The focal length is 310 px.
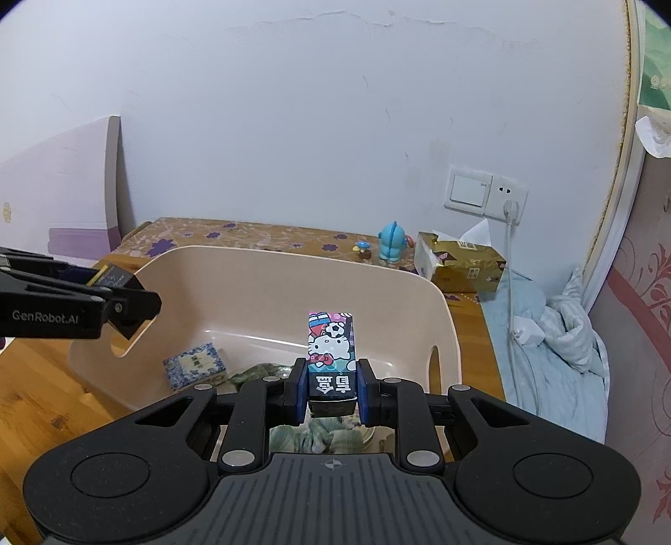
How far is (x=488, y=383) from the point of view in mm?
335

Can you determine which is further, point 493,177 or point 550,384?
point 493,177

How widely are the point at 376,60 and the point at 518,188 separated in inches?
14.68

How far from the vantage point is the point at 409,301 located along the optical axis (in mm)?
306

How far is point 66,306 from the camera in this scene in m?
0.097

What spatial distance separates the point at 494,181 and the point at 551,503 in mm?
627

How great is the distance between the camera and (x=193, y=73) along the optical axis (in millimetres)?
501

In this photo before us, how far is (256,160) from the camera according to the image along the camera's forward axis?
0.603 m

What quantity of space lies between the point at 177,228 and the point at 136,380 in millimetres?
480

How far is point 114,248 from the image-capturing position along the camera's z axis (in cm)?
68.1

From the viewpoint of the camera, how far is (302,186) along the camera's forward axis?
0.622m

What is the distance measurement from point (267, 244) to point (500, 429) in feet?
1.878

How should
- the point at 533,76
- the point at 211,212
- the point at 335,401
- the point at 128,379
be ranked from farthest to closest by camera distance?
the point at 211,212
the point at 533,76
the point at 128,379
the point at 335,401

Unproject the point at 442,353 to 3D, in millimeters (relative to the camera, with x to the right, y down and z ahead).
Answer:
(89, 47, 241)

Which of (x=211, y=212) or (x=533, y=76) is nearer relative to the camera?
(x=533, y=76)

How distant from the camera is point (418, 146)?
1.751ft

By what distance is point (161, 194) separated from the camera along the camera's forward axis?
684 mm

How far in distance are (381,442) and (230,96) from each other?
2.164 feet

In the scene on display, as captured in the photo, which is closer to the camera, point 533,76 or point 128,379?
point 128,379

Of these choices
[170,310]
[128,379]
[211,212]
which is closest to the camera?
[128,379]

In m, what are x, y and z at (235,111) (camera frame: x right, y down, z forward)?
(-0.202, -0.380, 0.547)

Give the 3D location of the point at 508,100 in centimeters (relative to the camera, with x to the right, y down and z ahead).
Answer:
(33.0, -36.8, 43.8)

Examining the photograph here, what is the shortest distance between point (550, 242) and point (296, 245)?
557mm
